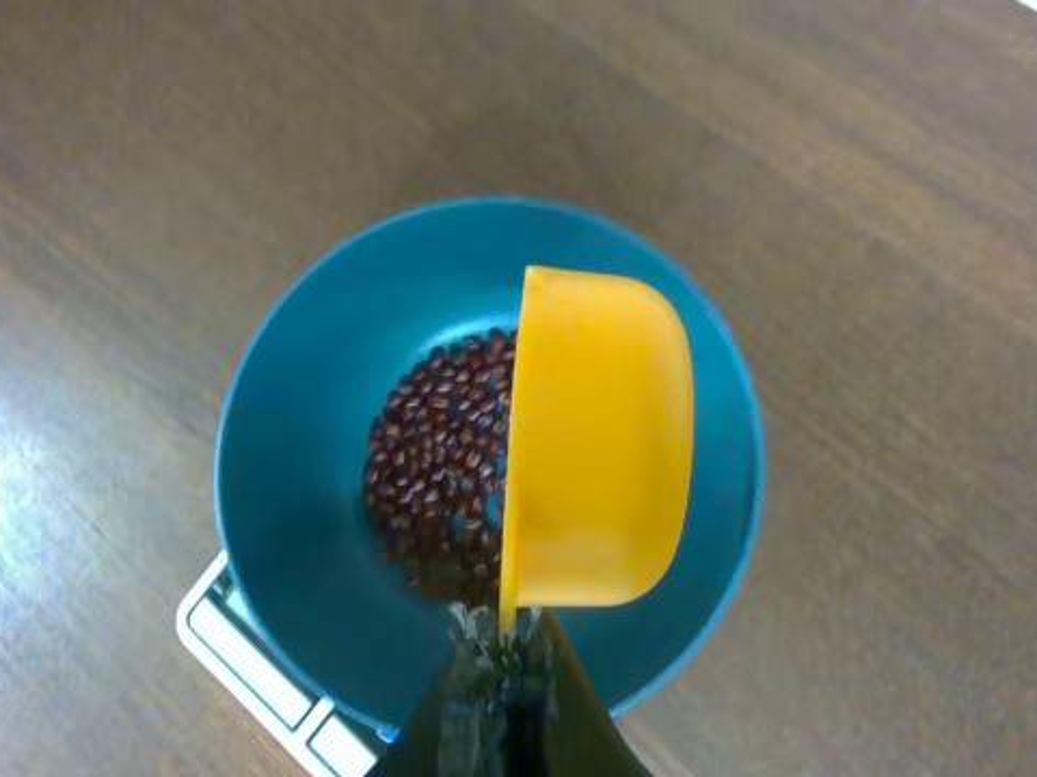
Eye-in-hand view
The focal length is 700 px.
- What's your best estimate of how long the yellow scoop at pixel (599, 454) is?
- In the real world, the longest dimension of the yellow scoop at pixel (599, 454) is about 48 millimeters.
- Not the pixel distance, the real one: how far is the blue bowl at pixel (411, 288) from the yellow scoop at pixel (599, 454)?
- The distance from the blue bowl at pixel (411, 288) to the yellow scoop at pixel (599, 454) is 180 millimeters.
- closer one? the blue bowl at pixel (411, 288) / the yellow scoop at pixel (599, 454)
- Comparing the blue bowl at pixel (411, 288) with the yellow scoop at pixel (599, 454), the nearer to the camera is the yellow scoop.
